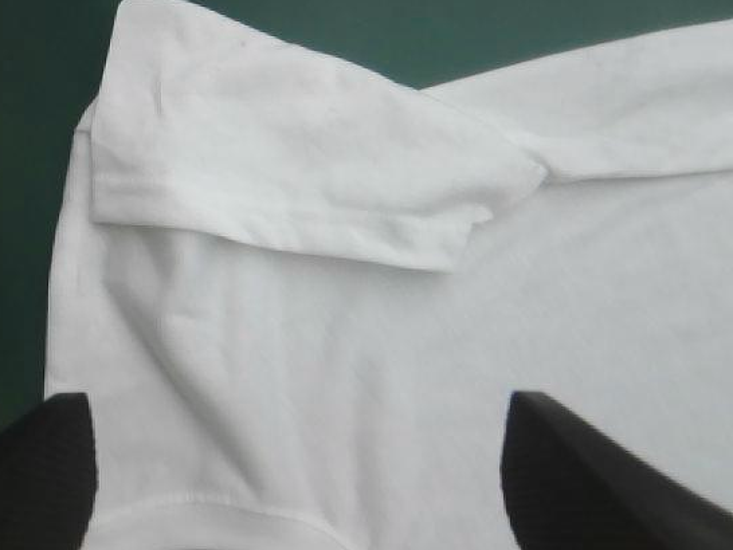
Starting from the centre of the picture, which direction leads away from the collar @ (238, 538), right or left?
right
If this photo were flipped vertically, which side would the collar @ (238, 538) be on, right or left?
left
